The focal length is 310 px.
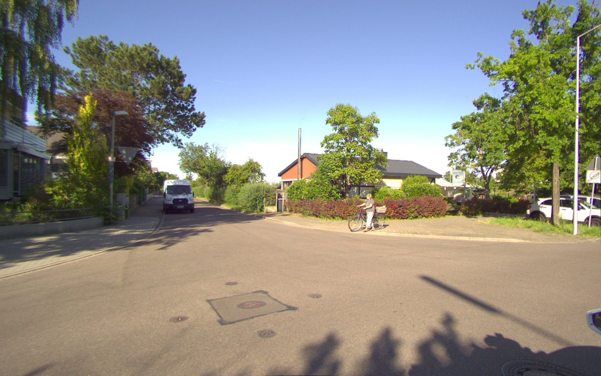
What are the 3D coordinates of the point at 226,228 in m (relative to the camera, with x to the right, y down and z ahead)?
(-2.97, 1.43, 12.06)

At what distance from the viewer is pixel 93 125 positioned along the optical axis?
54.1 feet

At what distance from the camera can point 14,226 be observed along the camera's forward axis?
8850 mm

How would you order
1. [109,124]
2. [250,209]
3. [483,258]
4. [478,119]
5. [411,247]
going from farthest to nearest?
[250,209], [478,119], [109,124], [411,247], [483,258]

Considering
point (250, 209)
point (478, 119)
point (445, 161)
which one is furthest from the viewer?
point (445, 161)

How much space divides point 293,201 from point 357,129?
22.6ft

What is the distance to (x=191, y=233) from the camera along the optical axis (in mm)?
10559

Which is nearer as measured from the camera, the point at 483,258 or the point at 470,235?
the point at 483,258

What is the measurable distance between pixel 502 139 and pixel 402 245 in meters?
9.33

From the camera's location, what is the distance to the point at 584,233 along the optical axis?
1300 cm

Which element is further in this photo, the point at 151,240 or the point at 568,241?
the point at 568,241

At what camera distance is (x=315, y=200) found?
18709 mm

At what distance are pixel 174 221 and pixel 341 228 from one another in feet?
26.4

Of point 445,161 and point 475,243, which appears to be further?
point 445,161

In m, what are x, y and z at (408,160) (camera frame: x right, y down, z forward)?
(11.14, -3.04, 32.63)

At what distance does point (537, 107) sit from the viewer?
43.0ft

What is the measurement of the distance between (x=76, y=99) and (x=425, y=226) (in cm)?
1721

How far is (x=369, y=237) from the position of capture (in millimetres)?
10794

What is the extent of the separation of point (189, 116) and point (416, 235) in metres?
24.1

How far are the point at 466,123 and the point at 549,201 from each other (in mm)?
5707

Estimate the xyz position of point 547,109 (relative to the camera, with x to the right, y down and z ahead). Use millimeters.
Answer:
(10338, -3266, 13006)

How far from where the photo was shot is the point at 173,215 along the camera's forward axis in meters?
18.5

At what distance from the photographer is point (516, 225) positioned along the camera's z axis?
49.9ft
